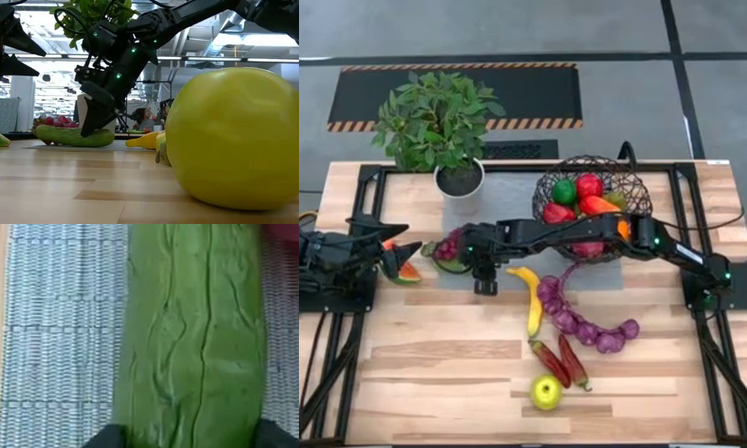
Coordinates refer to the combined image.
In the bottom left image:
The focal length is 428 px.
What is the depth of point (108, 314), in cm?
13.9
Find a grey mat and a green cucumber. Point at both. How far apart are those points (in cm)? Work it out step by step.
Grey mat: at (45, 328), depth ≈ 13.8 cm
Green cucumber: at (191, 328), depth ≈ 9.9 cm
Difference in the image plane ≈ 4.3 cm
Depth difference = 13.8 - 9.9 = 3.9 cm
Straight-line distance = sqrt(difference in the image plane^2 + depth difference^2) = sqrt(4.3^2 + 3.9^2) = 5.8 cm
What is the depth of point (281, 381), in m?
0.135
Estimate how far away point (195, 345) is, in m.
0.098
